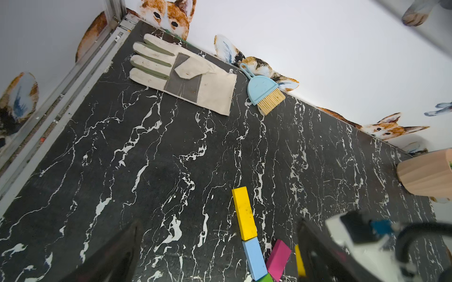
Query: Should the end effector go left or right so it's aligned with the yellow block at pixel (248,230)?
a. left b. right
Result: b
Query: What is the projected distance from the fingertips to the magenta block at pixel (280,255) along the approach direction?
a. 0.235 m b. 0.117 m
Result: b
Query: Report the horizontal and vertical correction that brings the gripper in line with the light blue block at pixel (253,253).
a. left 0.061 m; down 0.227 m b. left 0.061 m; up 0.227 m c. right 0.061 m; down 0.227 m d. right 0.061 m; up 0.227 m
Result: c
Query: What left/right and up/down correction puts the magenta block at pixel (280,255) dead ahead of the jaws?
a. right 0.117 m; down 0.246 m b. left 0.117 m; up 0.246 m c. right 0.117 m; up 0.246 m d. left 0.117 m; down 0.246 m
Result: a
